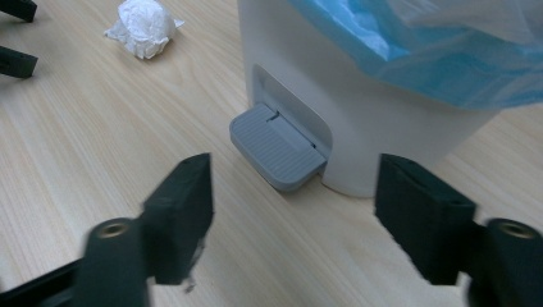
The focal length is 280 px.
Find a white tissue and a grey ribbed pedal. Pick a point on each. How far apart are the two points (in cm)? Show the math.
White tissue: pixel (146, 24), depth ≈ 25.4 cm
Grey ribbed pedal: pixel (283, 156), depth ≈ 18.7 cm
Offset in the image plane ≈ 17.2 cm
Depth offset = 25.4 − 18.7 = 6.7 cm
Distance = √(offset in the image plane² + depth offset²) = √(17.2² + 6.7²) = 18.5 cm
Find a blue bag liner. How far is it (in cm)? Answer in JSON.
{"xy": [474, 70], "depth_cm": 9.7}
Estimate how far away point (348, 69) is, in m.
0.120
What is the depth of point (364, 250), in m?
0.186
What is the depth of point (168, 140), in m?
0.225
